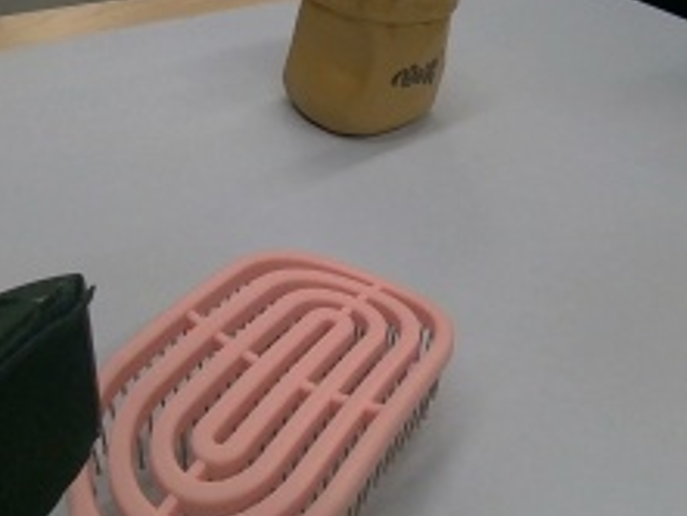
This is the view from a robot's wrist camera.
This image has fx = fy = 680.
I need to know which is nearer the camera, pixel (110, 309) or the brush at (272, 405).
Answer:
brush at (272, 405)
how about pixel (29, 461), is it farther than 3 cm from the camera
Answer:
Yes.
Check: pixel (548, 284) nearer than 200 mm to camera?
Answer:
No.
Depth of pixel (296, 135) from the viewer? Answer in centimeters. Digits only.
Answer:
34.2
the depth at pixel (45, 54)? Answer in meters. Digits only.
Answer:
0.373
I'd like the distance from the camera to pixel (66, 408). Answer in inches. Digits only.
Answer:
3.2
